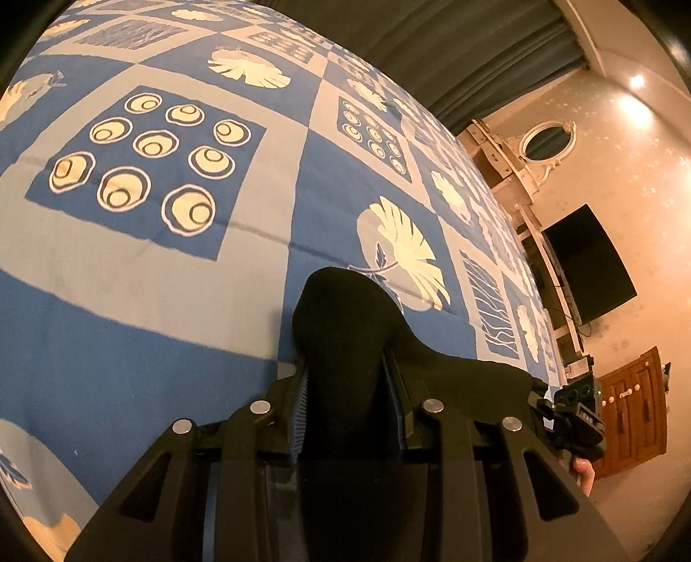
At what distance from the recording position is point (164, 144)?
0.121 m

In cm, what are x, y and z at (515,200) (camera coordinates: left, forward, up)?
(-160.5, 201.8, 85.7)

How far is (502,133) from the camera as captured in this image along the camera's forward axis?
98.27 inches

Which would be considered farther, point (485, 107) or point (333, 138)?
point (485, 107)

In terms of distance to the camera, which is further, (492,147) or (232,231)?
(492,147)

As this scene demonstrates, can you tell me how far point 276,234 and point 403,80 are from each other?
3.047m

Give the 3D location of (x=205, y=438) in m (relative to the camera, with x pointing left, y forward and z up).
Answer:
(0.041, 0.062, -0.043)

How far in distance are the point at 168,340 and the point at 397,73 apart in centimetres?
307.8

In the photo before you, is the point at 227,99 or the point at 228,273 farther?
the point at 227,99

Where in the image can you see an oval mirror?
(549, 141)

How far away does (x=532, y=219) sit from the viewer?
1827mm

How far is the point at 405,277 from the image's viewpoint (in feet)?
0.714

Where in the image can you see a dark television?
[587, 264]

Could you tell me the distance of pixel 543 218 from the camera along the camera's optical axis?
1.907 m

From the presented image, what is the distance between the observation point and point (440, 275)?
265mm

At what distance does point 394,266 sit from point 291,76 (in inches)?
12.77

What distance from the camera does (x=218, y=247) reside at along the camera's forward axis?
12.2cm

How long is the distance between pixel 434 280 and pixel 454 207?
0.803ft

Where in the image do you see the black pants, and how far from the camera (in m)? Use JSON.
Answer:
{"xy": [346, 329], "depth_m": 0.111}

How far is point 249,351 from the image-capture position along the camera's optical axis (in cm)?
11.1

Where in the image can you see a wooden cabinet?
(631, 411)
